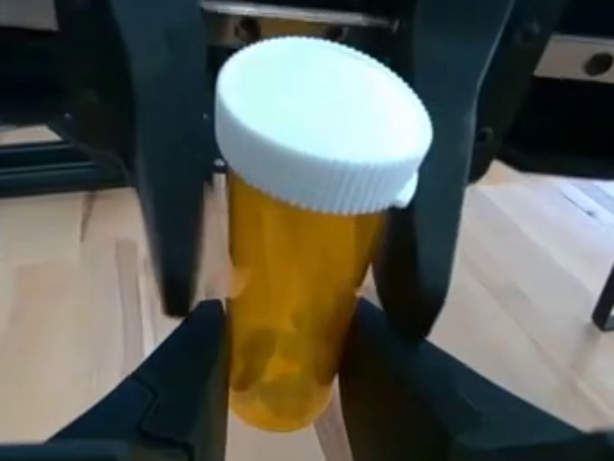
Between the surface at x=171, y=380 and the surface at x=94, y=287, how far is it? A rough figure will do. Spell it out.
Three hundred fifty-seven millimetres
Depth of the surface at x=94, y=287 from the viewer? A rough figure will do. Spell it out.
Four hundred one millimetres
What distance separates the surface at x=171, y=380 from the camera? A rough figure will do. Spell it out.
Seventy-one millimetres
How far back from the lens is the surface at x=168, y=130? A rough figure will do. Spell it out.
One hundred millimetres
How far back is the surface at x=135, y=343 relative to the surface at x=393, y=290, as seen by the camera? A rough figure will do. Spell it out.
Two hundred fifty-four millimetres
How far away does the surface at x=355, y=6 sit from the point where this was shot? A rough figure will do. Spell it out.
One hundred eighteen millimetres
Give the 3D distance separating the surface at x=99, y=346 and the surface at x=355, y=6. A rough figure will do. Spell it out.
Two hundred ninety-nine millimetres
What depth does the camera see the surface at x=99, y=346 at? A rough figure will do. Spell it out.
Three hundred fifty-five millimetres
